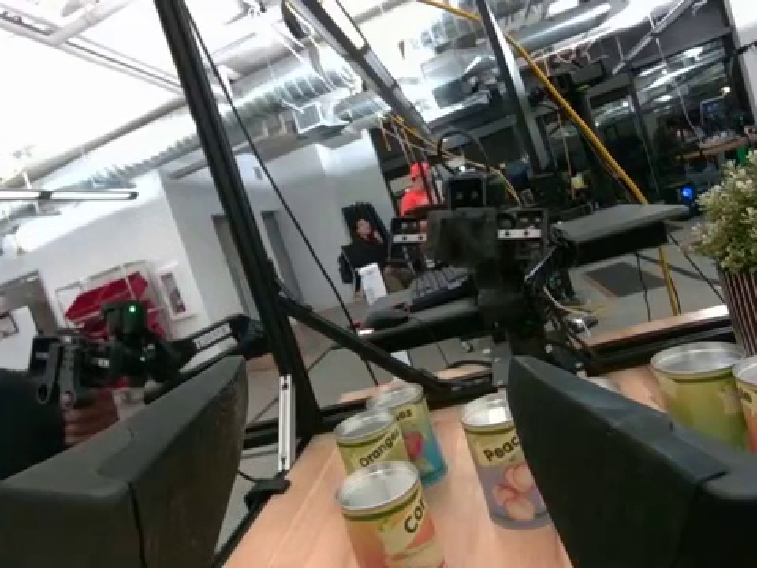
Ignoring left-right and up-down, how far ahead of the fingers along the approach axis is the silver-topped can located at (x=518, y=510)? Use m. 0.245 m
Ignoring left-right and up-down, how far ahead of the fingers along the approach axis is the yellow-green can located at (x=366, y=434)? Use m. 0.318 m
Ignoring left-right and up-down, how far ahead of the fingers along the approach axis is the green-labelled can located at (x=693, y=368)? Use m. 0.264 m
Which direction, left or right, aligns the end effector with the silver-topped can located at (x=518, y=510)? right
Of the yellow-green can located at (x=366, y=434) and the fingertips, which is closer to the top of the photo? the fingertips
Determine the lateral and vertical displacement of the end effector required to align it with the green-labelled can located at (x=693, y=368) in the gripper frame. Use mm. right 277 mm, down 150 mm
